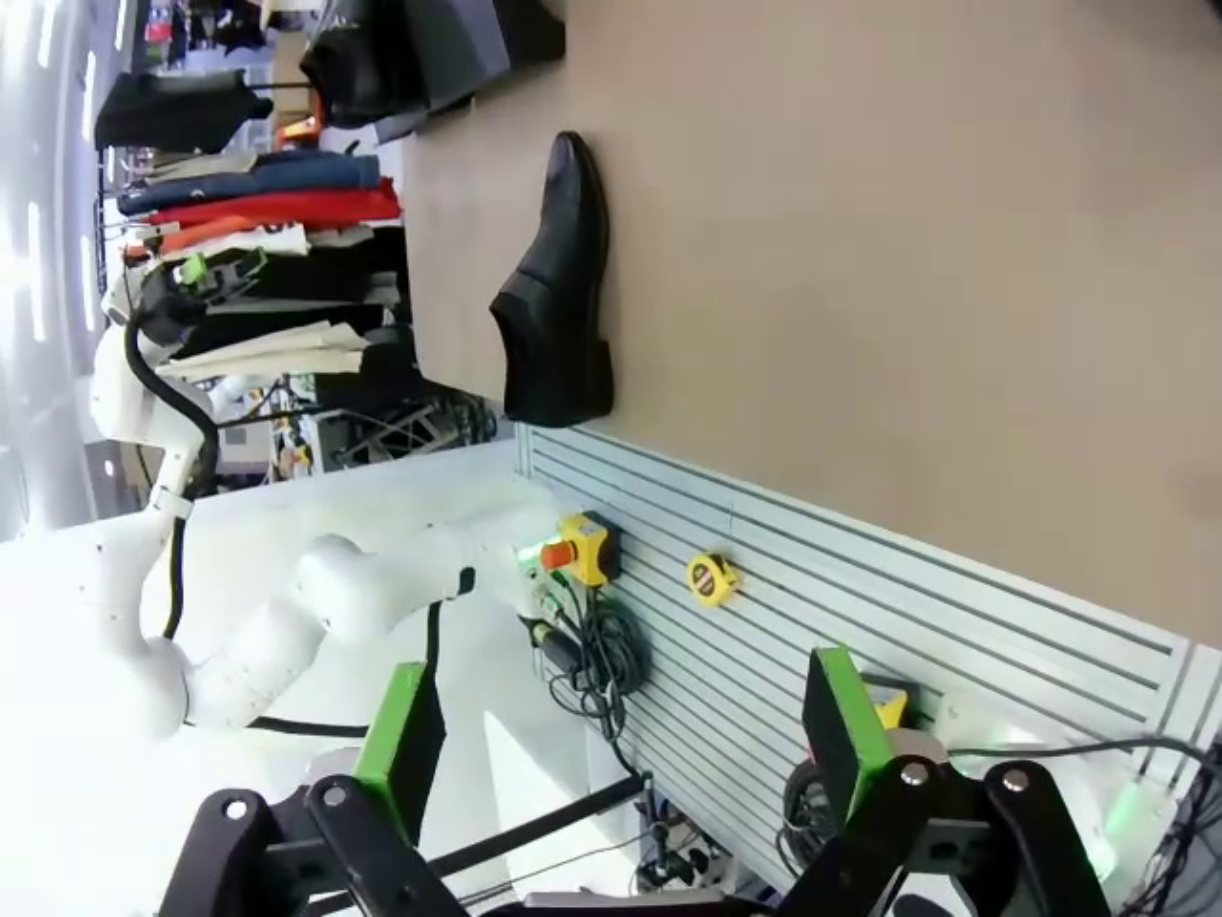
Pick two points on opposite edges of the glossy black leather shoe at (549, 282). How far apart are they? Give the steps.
True size: about 23.3 cm
Edge pixels: (547, 177), (553, 427)
Size in pixels = sqrt((553 - 547)^2 + (427 - 177)^2) = 250 px
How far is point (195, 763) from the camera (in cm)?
140.2
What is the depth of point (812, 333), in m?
0.438
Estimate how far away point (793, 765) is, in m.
0.738
